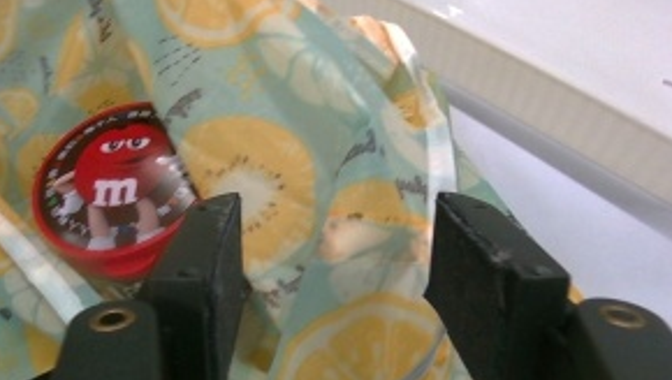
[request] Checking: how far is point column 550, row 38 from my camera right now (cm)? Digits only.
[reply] 29.4
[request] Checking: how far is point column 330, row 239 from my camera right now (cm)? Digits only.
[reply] 14.2
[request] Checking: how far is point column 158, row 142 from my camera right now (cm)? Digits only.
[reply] 16.8
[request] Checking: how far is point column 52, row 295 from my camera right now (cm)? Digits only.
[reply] 16.2
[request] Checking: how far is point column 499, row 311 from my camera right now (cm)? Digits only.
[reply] 7.8
